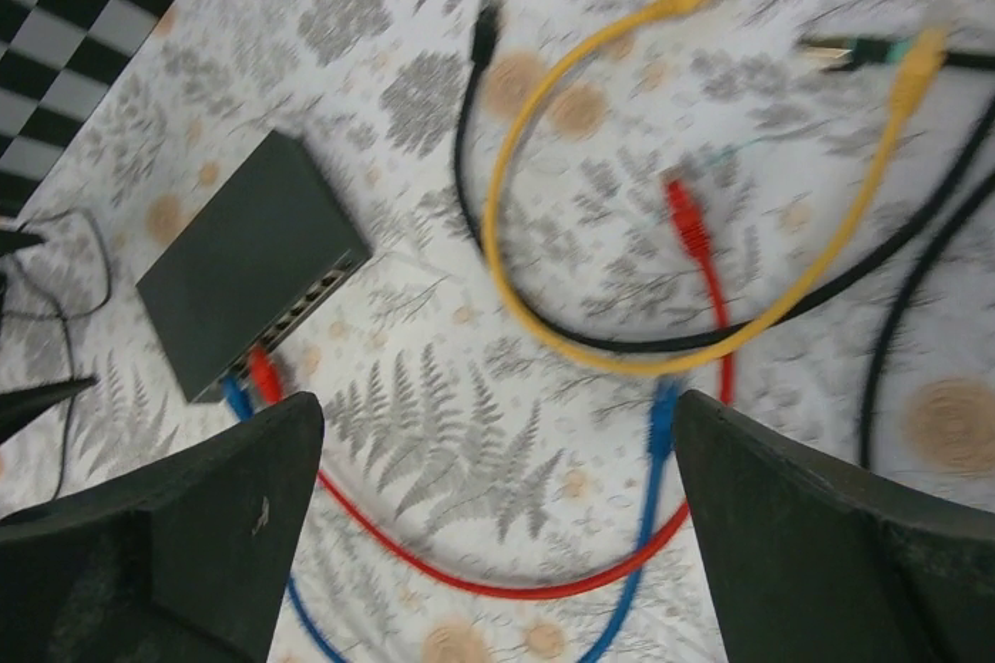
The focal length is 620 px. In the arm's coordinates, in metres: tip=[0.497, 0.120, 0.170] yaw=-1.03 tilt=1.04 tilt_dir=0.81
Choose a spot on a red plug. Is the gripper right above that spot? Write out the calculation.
Red plug: pixel (683, 207)
Going straight down, the gripper lands at: (641, 397)
Gap right in the picture ≈ 0.026 m
Gap up in the picture ≈ 0.087 m
Picture right, in the arm's axes = (cos(yaw), sin(yaw)) = (cos(-1.03), sin(-1.03)) = (0.515, -0.857)
Picture up, in the arm's axes = (-sin(yaw), cos(yaw)) = (0.857, 0.515)
Move = gap right * picture right + gap up * picture up = 0.026 * (0.515, -0.857) + 0.087 * (0.857, 0.515) = (0.088, 0.023) m
Target = tip + move = (0.497, 0.120) + (0.088, 0.023) = (0.585, 0.143) m
Length of the move = sqrt(0.088^2 + 0.023^2) = 0.091 m
Lined up (within 0.02 m)? 0.091 >= 0.02, so no
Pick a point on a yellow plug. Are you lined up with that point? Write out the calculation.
Yellow plug: pixel (923, 59)
Going straight down, the gripper lands at: (641, 397)
Gap right in the picture ≈ 0.122 m
Gap up in the picture ≈ 0.137 m
Picture right, in the arm's axes = (cos(yaw), sin(yaw)) = (cos(-1.03), sin(-1.03)) = (0.515, -0.857)
Picture up, in the arm's axes = (-sin(yaw), cos(yaw)) = (0.857, 0.515)
Move = gap right * picture right + gap up * picture up = 0.122 * (0.515, -0.857) + 0.137 * (0.857, 0.515) = (0.180, -0.034) m
Target = tip + move = (0.497, 0.120) + (0.180, -0.034) = (0.677, 0.086) m
Length of the move = sqrt(0.180^2 + (-0.034)^2) = 0.183 m
Lined up (within 0.02 m)? 0.183 >= 0.02, so no
